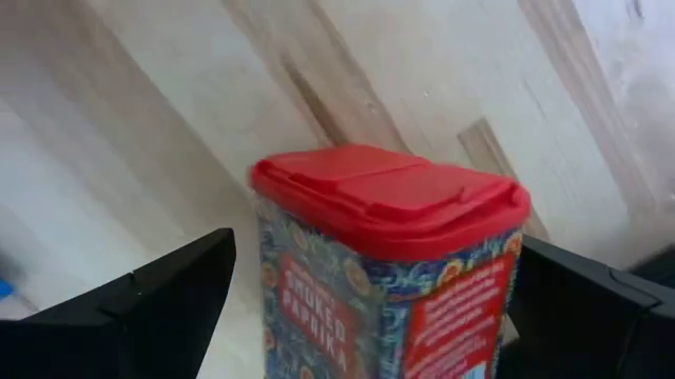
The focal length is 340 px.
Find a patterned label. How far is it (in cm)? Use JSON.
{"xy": [392, 300], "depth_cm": 6.1}
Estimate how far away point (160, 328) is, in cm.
6.9
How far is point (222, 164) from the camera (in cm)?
11.9
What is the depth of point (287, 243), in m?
0.08
